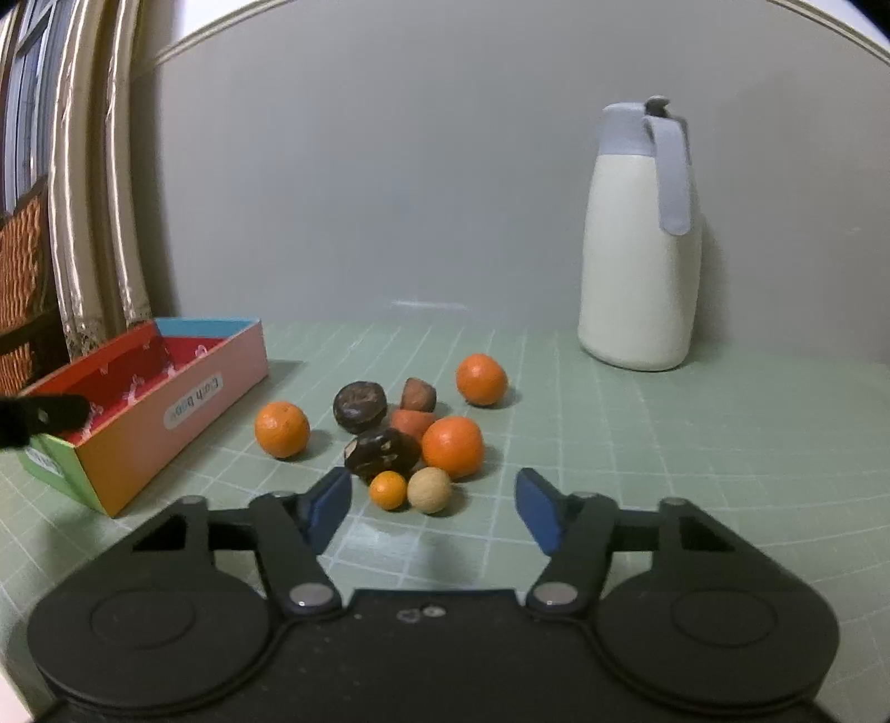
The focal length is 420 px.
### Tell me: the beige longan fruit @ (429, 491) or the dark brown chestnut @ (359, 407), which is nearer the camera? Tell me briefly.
I'd say the beige longan fruit.

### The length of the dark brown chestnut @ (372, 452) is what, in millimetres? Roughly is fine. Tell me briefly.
Probably 45mm.

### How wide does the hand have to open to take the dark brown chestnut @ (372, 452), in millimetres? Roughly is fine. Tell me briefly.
Somewhere near 23mm.

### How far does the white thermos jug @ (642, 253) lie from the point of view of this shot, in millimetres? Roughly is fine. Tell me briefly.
About 329mm.

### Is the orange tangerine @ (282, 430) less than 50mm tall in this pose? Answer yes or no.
Yes

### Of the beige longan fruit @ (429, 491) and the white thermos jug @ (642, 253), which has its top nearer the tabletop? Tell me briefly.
It's the beige longan fruit.

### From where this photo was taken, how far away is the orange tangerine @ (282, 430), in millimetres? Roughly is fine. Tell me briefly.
Close to 256mm.

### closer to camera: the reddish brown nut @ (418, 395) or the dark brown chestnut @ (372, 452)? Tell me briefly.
The dark brown chestnut sits closer.

